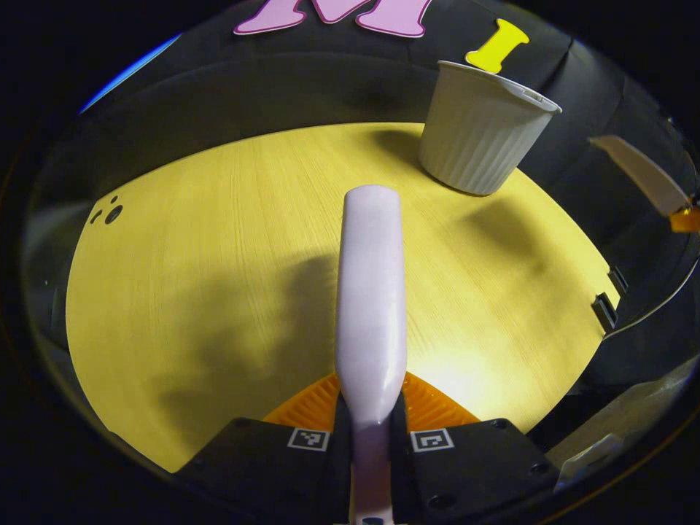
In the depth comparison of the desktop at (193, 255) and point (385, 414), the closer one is point (385, 414).
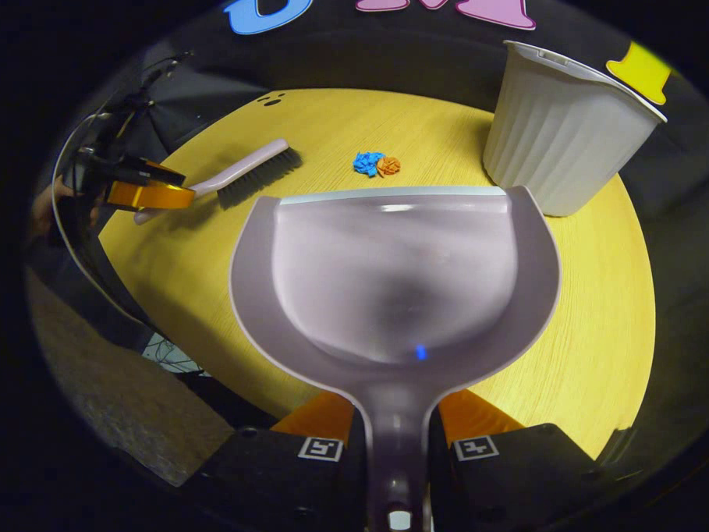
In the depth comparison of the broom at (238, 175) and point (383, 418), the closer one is point (383, 418).
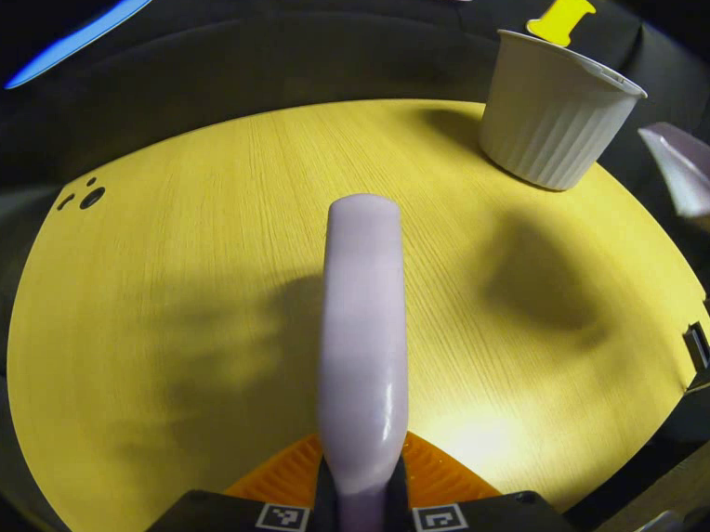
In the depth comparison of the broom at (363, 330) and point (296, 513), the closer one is point (296, 513).
